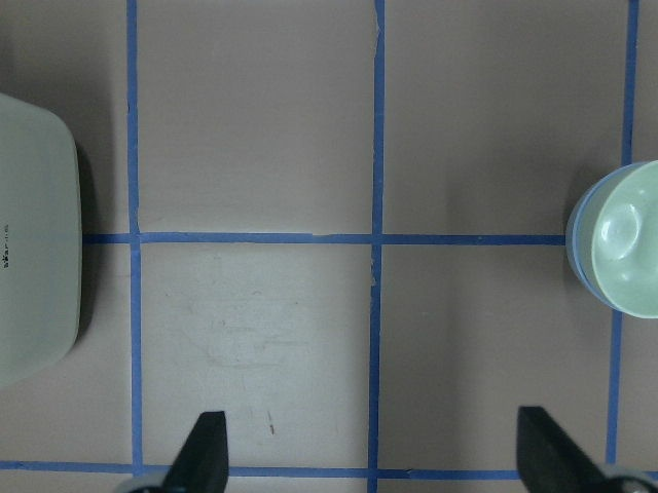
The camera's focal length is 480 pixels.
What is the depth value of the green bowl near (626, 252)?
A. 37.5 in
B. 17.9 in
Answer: B.
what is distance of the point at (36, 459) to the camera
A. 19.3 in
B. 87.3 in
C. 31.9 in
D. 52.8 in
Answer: A.
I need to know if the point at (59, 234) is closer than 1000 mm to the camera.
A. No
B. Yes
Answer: B.
